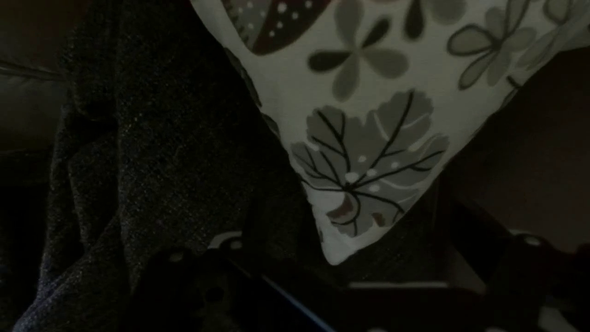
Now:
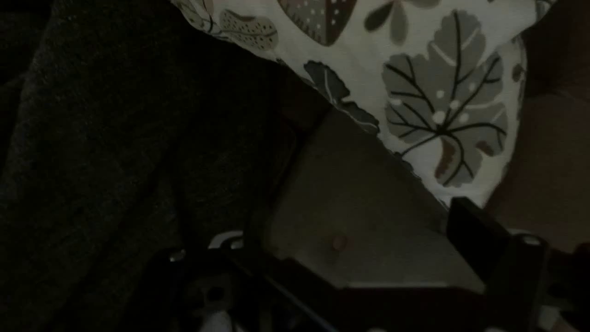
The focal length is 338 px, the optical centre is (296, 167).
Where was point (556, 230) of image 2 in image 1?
out of view
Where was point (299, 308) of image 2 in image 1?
on the gripper
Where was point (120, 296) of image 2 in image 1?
out of view
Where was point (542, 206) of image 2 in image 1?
out of view
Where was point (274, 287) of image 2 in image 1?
on the gripper
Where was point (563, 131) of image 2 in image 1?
out of view
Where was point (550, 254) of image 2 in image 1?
on the gripper
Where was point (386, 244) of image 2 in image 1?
out of view
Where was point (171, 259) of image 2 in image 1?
on the gripper
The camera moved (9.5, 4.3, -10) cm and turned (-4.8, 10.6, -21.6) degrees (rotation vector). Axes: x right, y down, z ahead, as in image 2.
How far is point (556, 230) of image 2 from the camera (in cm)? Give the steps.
Match in image 1: out of view, so can't triangulate
Depth: about 26.6 cm
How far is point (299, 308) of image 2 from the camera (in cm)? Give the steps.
Match in image 1: it moves with the camera, so can't triangulate
Depth: about 8.1 cm
